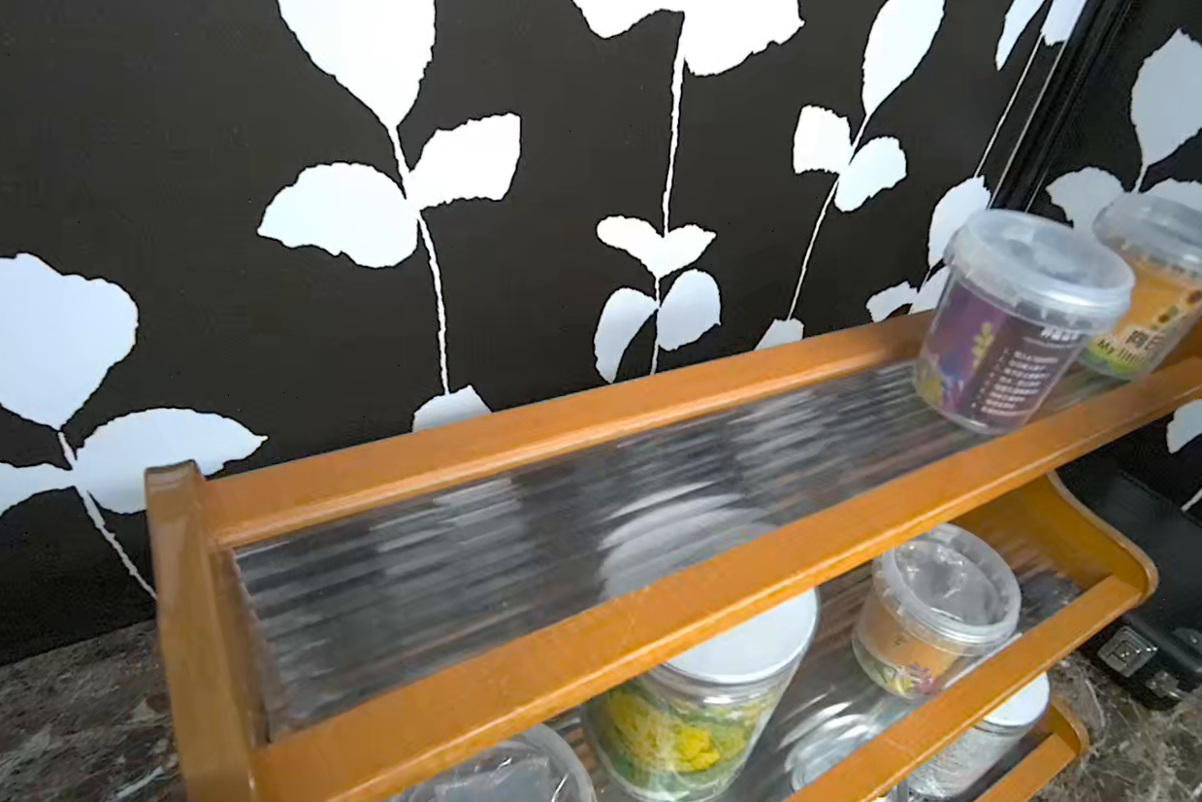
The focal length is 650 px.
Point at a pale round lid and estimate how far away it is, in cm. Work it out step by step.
Position in the image: (1042, 267)
Endpoints: (955, 234), (1129, 304)
Size in the image = sqrt((1129 - 955)^2 + (304 - 234)^2) = 188 px
Real size ≈ 6.7 cm
Distance = focal length * real size / size in the image = 650 * 6.7 / 188 = 23.2 cm
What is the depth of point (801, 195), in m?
0.611
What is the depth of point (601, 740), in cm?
27.8
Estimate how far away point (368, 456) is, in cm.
20.7
